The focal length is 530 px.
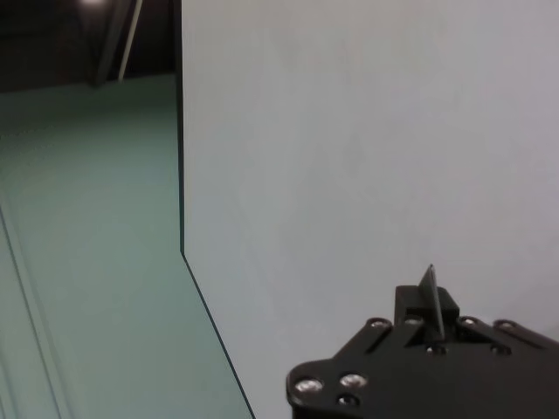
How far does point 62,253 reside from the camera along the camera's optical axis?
1671 millimetres

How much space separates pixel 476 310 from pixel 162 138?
1.878 meters

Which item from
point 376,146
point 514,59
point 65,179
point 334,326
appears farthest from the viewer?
point 65,179

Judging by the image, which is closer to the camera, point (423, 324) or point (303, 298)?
point (423, 324)

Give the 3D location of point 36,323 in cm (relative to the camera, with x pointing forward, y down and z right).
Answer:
(154.2, 30.8, -72.6)

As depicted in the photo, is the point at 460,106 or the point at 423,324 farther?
the point at 460,106

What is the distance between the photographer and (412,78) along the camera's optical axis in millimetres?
247

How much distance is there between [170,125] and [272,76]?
1748 mm

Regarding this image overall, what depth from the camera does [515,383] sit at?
10.8 centimetres

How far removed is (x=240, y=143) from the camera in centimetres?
49.6

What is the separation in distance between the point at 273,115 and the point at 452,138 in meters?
0.193

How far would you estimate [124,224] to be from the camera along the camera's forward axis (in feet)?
5.822

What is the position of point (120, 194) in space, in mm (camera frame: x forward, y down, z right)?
(1834, -78, -576)

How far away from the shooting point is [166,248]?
1765 millimetres

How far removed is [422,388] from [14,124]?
2061mm

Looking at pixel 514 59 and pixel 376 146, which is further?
pixel 376 146

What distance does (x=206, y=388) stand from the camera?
155.6 cm

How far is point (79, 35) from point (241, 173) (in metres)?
1.795

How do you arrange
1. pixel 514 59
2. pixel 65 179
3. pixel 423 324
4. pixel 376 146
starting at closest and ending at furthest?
pixel 423 324 → pixel 514 59 → pixel 376 146 → pixel 65 179

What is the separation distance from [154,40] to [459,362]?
225.6 cm

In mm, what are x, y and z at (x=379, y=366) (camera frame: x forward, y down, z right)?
(116, 33, 20)

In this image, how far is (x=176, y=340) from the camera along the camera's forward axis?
1.608 m

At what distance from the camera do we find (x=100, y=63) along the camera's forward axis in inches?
79.65
